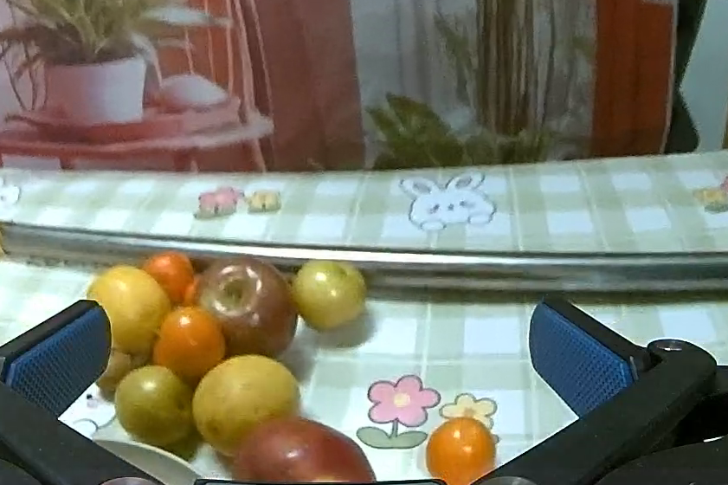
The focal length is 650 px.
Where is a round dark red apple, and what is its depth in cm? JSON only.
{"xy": [251, 306], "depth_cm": 36.7}
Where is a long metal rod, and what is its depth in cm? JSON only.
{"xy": [524, 267], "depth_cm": 40.5}
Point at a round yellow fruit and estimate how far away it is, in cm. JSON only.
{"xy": [130, 307], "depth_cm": 38.8}
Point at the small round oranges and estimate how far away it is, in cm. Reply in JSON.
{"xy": [460, 449], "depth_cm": 28.1}
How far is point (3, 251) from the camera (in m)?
0.518
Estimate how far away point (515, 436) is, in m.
0.316
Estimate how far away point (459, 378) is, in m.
0.360
